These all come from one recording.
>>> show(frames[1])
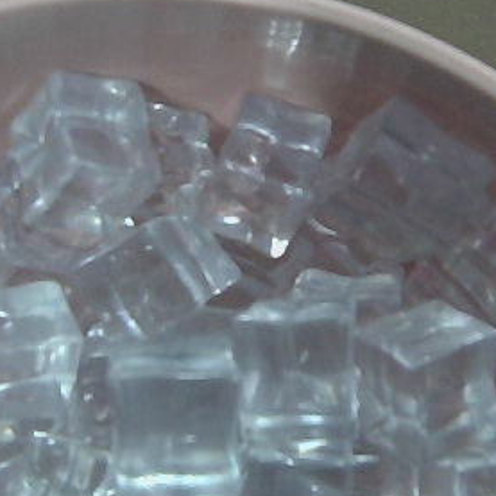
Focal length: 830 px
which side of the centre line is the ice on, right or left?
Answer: right
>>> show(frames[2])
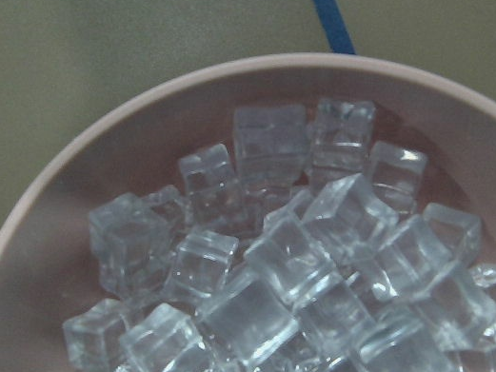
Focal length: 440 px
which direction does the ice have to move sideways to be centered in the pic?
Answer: right
